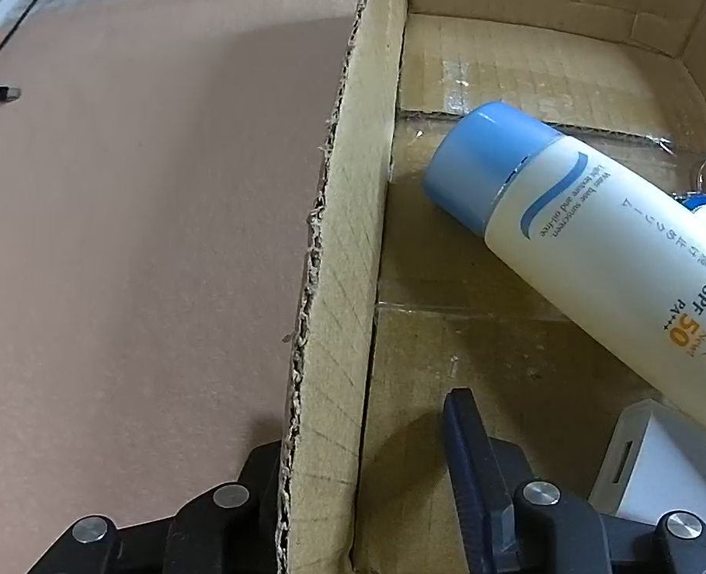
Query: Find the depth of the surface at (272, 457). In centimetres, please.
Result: About 9.0 cm
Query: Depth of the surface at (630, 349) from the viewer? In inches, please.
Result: About 4.2 in
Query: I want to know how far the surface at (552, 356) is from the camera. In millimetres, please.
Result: About 133 mm
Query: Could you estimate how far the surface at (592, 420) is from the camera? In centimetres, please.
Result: About 12.4 cm
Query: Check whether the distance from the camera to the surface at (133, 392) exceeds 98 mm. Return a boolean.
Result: True
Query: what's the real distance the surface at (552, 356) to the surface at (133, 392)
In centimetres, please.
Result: About 13.3 cm
